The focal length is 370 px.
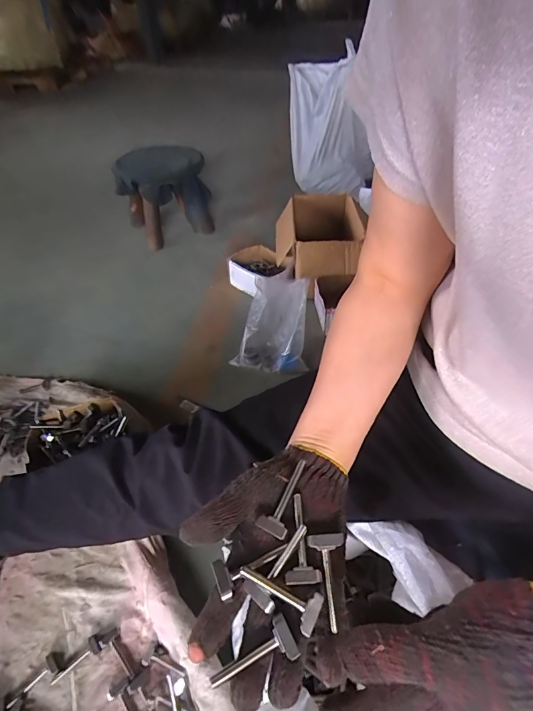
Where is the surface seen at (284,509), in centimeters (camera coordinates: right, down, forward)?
(1.4, 12.0, 29.3)

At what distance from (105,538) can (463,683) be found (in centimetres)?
42.6

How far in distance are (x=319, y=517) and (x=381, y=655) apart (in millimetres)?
95

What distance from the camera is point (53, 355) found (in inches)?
38.23

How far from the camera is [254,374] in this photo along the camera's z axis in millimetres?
802

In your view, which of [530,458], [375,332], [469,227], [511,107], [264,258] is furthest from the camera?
[264,258]

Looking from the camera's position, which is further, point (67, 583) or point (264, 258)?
point (264, 258)

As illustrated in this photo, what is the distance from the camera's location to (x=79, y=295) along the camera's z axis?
0.977m

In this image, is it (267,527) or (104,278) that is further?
(104,278)

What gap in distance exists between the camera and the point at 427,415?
1.190 ft

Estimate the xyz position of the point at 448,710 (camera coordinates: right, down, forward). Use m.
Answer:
(0.100, 0.195, 0.206)

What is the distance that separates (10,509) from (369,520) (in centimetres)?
45.7

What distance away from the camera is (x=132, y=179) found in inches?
44.24

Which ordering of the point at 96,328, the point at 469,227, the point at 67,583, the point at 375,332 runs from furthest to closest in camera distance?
the point at 96,328
the point at 67,583
the point at 375,332
the point at 469,227

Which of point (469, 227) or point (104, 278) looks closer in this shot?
point (469, 227)

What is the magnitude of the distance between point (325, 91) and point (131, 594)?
1495mm

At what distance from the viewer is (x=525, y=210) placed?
0.170 meters

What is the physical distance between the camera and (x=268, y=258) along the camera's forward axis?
43.18 inches

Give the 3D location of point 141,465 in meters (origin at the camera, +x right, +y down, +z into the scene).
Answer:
(-0.148, 0.130, 0.444)

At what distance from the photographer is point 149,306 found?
3.533 ft

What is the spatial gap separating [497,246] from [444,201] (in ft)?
0.204

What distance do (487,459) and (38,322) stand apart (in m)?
1.014

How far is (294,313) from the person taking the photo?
81.7 cm
